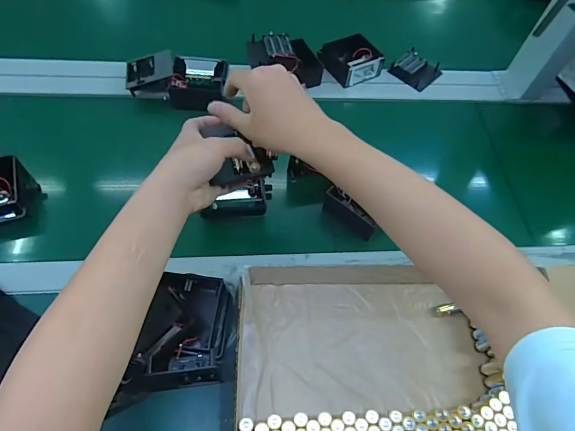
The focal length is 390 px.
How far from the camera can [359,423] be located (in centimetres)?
37.6

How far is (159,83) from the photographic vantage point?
0.646m

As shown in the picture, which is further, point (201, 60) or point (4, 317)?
point (201, 60)

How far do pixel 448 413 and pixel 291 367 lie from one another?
0.172 meters

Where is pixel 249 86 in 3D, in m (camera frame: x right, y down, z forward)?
(-0.040, -0.137, 0.421)

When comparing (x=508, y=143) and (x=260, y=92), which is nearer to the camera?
(x=260, y=92)

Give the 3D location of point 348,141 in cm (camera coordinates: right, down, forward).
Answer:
(6.3, -7.6, 40.2)

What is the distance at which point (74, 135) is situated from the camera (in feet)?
3.593

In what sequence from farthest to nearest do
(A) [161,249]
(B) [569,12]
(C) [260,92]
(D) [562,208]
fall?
1. (D) [562,208]
2. (B) [569,12]
3. (C) [260,92]
4. (A) [161,249]

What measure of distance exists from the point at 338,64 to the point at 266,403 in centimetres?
56.7

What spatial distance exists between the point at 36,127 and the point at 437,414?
1105 mm

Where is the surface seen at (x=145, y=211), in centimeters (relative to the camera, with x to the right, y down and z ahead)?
(-13.3, -0.3, 36.9)

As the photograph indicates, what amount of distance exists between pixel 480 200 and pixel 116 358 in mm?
839

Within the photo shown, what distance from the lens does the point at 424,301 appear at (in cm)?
49.1

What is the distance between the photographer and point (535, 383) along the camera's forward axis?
26.2 cm

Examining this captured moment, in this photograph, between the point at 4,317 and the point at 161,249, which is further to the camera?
the point at 4,317

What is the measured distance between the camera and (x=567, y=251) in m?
0.547

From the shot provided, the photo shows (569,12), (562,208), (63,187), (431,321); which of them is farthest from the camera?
(63,187)

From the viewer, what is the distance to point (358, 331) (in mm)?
468

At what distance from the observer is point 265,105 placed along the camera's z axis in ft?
1.383

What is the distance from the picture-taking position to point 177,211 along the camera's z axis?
395 millimetres

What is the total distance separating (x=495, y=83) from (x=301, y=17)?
0.479m

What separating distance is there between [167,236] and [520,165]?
779 millimetres
